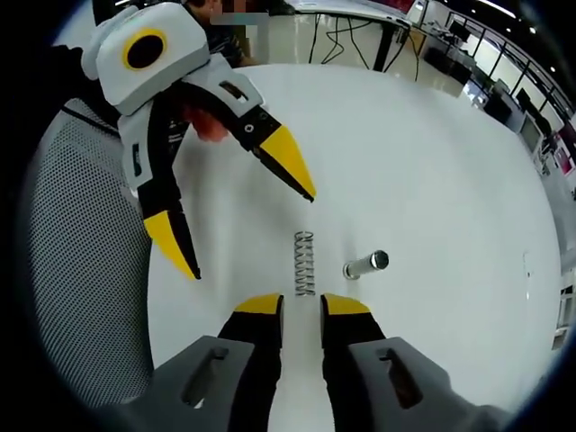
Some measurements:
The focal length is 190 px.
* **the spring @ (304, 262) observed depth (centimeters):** 15.5
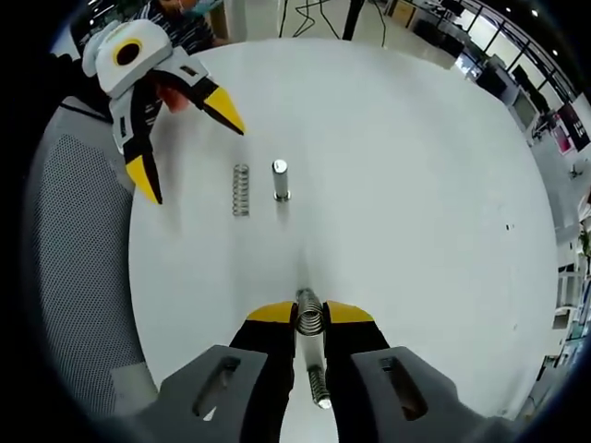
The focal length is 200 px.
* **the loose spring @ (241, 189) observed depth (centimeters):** 19.1
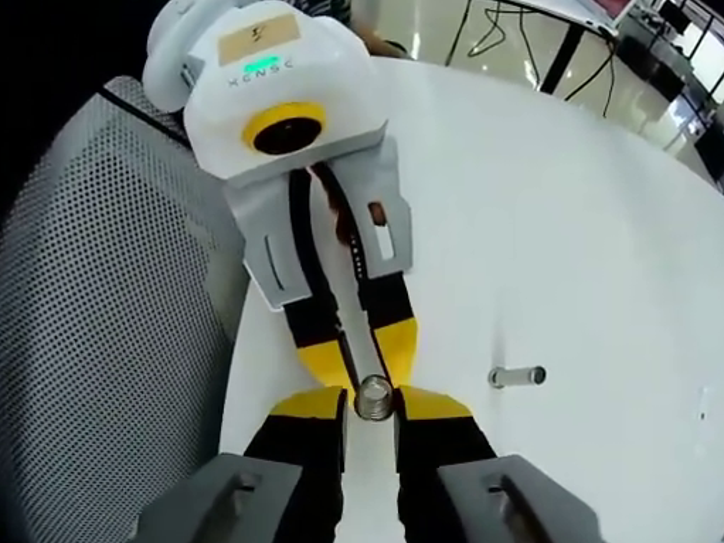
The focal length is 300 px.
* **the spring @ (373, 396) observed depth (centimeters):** 12.0
